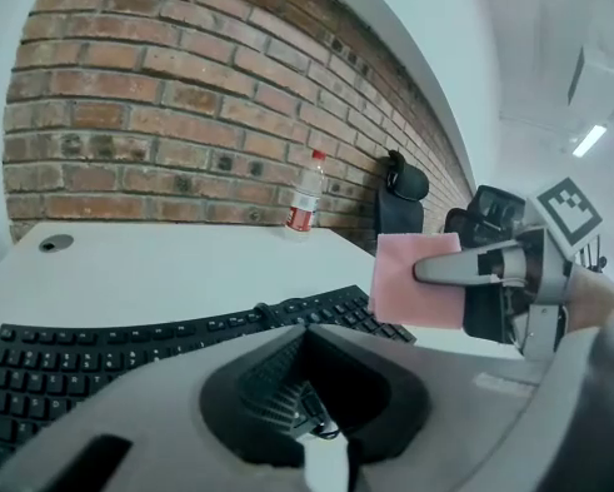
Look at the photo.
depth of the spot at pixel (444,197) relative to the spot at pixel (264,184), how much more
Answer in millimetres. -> ~981mm
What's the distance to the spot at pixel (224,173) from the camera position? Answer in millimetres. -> ~390mm
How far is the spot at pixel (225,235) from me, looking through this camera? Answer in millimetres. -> ~394mm
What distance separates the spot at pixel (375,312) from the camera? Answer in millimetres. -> ~187mm
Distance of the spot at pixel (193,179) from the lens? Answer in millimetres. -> ~356mm
